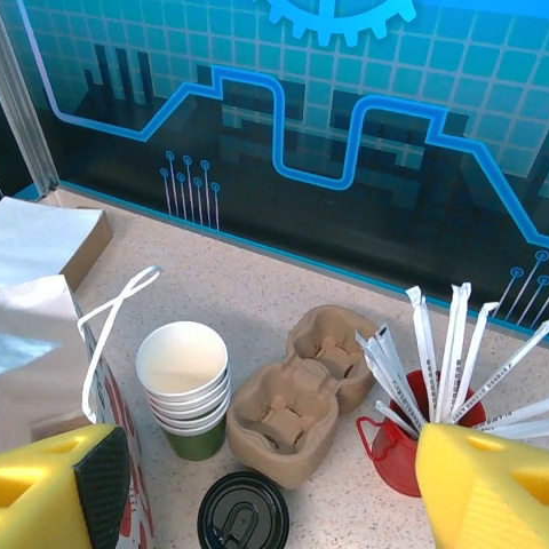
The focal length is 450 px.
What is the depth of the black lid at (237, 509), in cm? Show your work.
Real size ≈ 8.7 cm
Edge pixels: (199, 509), (287, 509)
Size in pixels = 287 - 199 = 88 px
Distance from the camera = focal length × real size / size in pixels = 450 × 8.7 / 88 = 44.5 cm
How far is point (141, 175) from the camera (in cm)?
86.7
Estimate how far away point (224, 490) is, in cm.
45.3
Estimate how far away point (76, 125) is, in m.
0.863
